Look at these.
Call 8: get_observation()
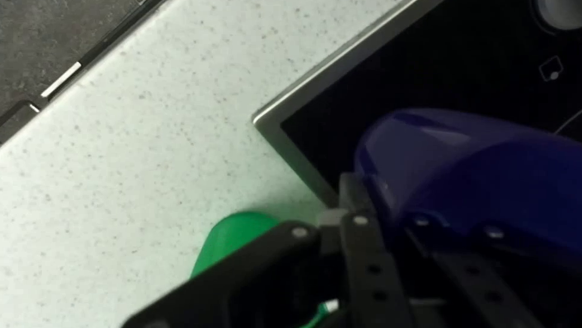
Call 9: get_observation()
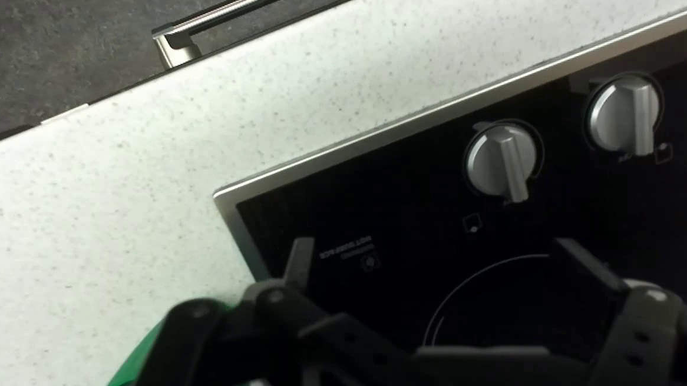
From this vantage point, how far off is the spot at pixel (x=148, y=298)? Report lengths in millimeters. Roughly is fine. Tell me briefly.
I'd say 274 millimetres.

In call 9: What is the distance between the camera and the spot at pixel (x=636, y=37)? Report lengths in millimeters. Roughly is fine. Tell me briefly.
The spot at pixel (x=636, y=37) sits about 239 millimetres away.

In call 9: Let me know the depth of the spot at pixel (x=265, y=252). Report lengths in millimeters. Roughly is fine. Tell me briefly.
It's about 266 millimetres away.

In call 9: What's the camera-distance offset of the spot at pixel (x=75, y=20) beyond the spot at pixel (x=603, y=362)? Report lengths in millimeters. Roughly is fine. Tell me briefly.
The spot at pixel (x=75, y=20) is farther by 942 millimetres.

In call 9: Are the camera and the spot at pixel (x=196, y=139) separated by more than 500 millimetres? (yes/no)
no

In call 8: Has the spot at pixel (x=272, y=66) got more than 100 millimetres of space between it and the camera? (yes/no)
yes

